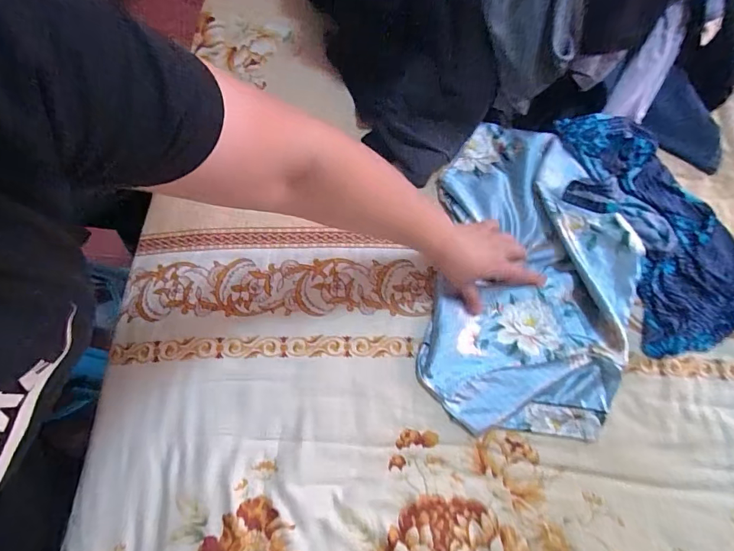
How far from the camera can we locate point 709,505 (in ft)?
1.509

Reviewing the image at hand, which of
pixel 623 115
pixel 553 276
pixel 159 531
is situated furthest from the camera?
pixel 623 115

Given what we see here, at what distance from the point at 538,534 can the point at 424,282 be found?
0.307 m

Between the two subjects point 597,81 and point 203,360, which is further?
point 597,81

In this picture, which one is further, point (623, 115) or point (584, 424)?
point (623, 115)

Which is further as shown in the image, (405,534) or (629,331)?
(629,331)

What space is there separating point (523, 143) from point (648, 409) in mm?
375

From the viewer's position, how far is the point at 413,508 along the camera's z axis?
0.466 metres

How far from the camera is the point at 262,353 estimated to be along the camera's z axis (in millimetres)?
501

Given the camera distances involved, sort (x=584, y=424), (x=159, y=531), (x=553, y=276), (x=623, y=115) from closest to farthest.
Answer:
(x=159, y=531)
(x=584, y=424)
(x=553, y=276)
(x=623, y=115)

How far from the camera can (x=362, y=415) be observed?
1.612 ft

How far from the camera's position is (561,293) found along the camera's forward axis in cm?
53.3

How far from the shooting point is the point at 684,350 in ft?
1.669

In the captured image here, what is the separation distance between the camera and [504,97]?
0.567 metres

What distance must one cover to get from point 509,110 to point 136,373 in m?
0.596

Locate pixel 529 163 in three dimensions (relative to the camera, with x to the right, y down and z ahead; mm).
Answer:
(226, -156, 583)

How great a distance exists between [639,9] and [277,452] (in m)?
0.717

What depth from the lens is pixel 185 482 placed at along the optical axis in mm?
453

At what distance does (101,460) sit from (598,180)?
685 mm

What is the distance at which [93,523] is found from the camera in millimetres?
441

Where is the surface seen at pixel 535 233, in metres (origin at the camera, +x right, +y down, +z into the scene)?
(0.223, -0.055, 0.554)

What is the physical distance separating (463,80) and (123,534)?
673 mm

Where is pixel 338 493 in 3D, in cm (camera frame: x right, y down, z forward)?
(-3.2, 24.2, 46.4)
